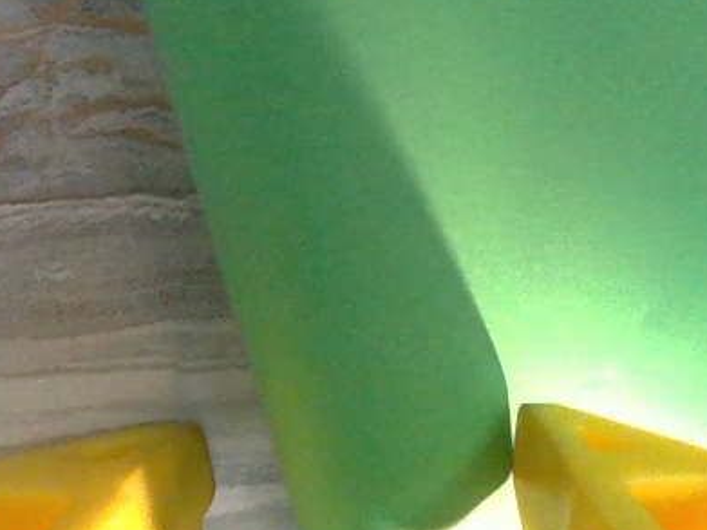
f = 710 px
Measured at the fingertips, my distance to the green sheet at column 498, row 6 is 5.8 centimeters.
